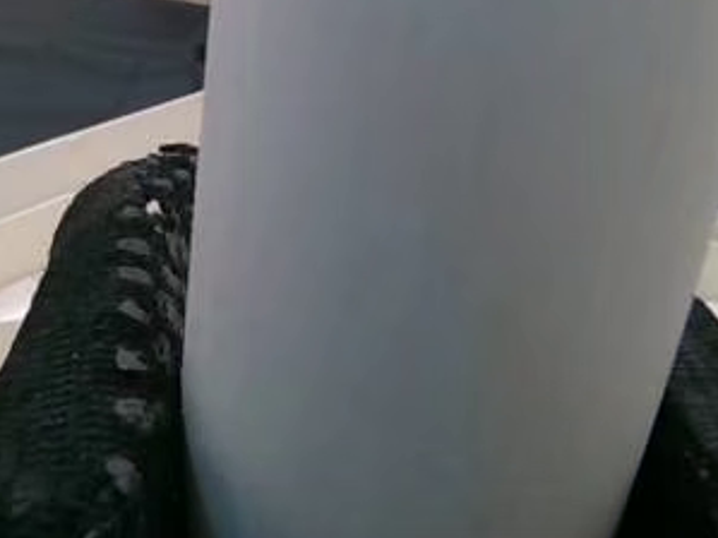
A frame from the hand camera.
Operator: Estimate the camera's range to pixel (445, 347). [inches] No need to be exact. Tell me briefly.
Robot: Measured from the camera, pixel (445, 347) is 2 inches away.
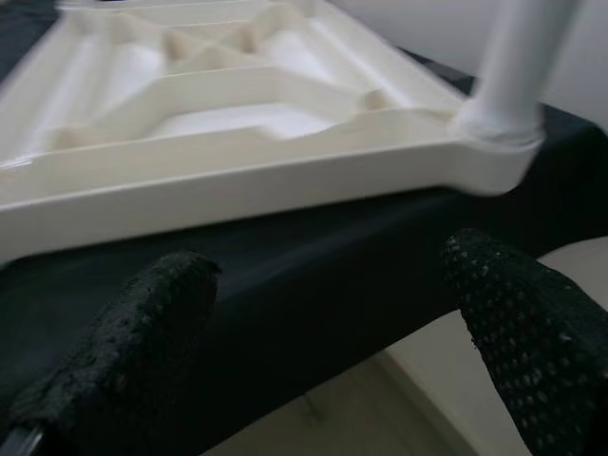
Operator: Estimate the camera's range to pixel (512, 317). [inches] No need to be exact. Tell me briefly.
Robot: Measured from the camera, pixel (512, 317) is 3 inches away.
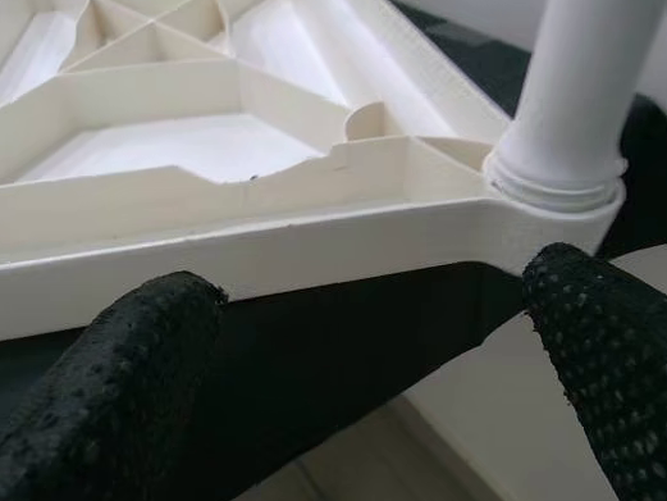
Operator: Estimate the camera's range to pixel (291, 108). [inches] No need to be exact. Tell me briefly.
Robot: Measured from the camera, pixel (291, 108) is 11 inches away.
